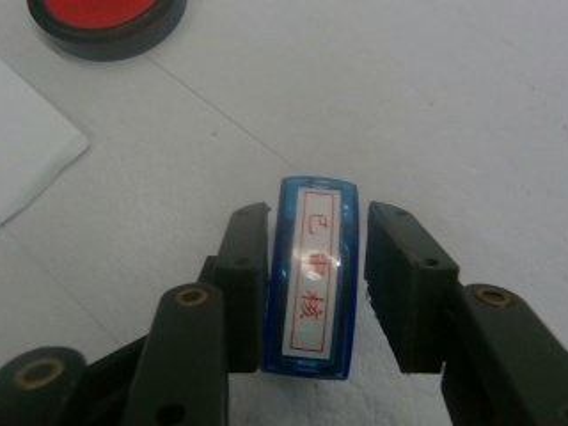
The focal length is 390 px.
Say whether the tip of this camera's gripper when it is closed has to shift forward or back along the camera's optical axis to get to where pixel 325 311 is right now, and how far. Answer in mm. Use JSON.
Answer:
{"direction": "back", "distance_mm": 30}

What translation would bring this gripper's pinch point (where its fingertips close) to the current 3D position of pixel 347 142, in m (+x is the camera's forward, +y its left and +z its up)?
(0.046, -0.017, 0.035)

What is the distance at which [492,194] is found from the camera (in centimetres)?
15.1

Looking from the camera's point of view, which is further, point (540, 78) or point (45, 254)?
point (540, 78)

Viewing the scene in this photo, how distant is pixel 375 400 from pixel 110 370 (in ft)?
0.32

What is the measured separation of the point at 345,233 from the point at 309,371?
0.03 meters

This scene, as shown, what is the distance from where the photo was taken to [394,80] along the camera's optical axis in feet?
0.55

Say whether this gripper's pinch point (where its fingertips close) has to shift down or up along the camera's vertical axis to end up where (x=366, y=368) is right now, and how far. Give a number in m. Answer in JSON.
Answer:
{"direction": "down", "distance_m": 0.047}

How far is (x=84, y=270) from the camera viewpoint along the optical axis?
14.3 cm

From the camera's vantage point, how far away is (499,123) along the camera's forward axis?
161 mm

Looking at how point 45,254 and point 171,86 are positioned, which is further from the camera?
point 171,86

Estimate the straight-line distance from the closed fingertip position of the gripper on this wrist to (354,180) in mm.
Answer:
49

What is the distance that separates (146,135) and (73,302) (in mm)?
71

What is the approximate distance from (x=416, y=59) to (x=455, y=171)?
0.181 feet

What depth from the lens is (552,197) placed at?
0.15 metres

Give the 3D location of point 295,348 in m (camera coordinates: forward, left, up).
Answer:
(0.081, -0.002, -0.028)

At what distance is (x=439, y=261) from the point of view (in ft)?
0.24

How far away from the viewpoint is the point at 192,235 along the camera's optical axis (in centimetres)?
14.7

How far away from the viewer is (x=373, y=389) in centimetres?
13.0

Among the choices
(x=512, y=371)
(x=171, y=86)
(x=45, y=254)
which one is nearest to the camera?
(x=512, y=371)

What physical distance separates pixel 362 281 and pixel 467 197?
2.23 inches

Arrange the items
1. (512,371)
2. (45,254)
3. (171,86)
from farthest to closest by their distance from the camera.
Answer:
(171,86) > (45,254) > (512,371)

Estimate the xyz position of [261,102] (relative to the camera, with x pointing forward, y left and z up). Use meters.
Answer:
(0.165, 0.009, 0.047)

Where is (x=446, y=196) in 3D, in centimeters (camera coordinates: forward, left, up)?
(15.1, -6.4, 0.7)

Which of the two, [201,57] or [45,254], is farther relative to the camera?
[201,57]

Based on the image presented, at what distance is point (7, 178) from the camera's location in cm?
15.4

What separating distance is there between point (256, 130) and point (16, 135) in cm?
10.1
